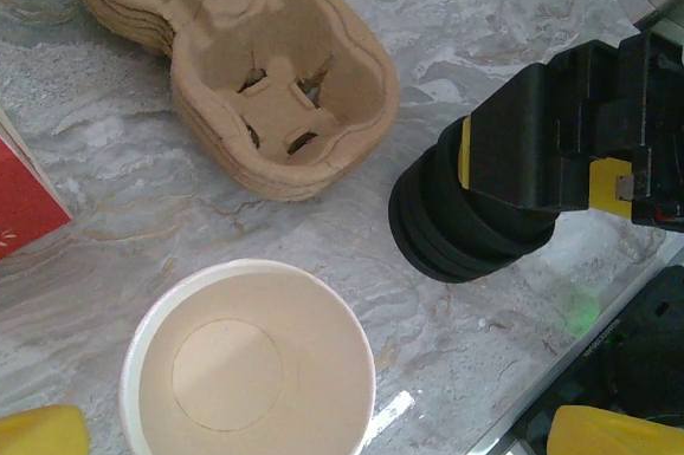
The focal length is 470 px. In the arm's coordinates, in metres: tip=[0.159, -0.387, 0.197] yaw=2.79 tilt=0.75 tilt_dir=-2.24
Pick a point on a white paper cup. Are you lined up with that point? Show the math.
White paper cup: at (249, 387)
Going straight down, the gripper lands at: (229, 399)
Error right in the picture ~ 0.010 m
Error up in the picture ~ 0.007 m
Picture right, in the arm's axes = (cos(yaw), sin(yaw)) = (cos(2.79), sin(2.79)) = (-0.939, 0.344)
Picture up, in the arm's axes = (-sin(yaw), cos(yaw)) = (-0.344, -0.939)
Move = error right * picture right + error up * picture up = 0.010 * (-0.939, 0.344) + 0.007 * (-0.344, -0.939) = (-0.012, -0.003) m
Goal = tip + move = (0.159, -0.387) + (-0.012, -0.003) = (0.147, -0.390) m
Length of the move = sqrt((-0.012)**2 + (-0.003)**2) = 0.012 m
Lined up (within 0.02 m)? 0.012 < 0.02, so yes
